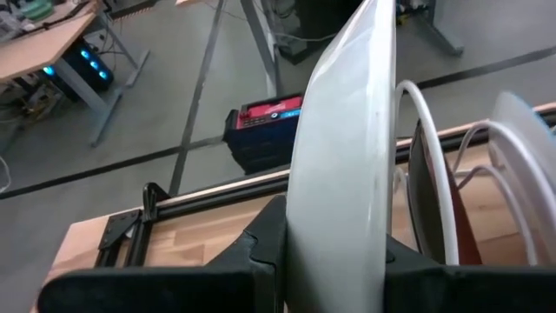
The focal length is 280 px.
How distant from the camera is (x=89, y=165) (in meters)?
2.068

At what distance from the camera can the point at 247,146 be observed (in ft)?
4.262

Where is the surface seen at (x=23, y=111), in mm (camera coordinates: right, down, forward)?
(-2714, -502, 2943)

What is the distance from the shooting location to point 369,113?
6.9 cm

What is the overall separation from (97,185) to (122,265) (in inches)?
70.14

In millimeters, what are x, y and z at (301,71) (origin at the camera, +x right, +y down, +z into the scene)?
(150, -640, 2058)

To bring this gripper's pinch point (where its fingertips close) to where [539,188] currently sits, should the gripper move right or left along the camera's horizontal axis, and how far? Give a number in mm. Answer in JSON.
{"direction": "right", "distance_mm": 141}

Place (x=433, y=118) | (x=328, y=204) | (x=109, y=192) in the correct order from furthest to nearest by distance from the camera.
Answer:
(x=109, y=192) > (x=433, y=118) > (x=328, y=204)

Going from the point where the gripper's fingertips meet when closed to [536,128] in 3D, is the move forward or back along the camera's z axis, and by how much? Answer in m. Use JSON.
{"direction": "forward", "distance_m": 0.059}

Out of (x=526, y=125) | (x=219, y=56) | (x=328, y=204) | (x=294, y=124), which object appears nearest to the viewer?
(x=328, y=204)

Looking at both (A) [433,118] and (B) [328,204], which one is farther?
(A) [433,118]

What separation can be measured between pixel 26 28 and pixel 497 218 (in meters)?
3.313

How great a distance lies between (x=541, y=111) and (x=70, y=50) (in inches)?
125.08

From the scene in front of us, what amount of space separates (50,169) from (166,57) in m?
1.459

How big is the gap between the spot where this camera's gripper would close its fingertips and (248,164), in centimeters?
128.7

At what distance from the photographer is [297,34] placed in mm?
2056

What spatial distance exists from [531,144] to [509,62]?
75.00 inches

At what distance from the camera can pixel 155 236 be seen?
45.2 centimetres

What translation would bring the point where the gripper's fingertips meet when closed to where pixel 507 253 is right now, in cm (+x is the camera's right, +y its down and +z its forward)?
(23.7, 8.3, 19.3)

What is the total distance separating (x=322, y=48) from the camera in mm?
2159

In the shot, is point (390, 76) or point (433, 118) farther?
point (433, 118)

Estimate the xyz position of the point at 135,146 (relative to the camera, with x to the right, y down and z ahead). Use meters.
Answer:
(-1.059, -0.093, 2.051)

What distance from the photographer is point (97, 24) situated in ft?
8.351

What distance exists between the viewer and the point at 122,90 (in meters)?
2.674

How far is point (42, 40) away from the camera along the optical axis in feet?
6.705

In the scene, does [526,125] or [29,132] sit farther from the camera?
[29,132]

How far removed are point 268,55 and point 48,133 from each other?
2.213 meters
